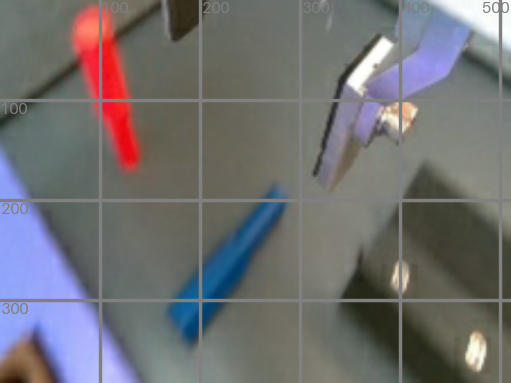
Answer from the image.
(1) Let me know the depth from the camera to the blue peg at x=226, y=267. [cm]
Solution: 22.7 cm
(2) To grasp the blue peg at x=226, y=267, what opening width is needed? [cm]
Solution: 2.1 cm
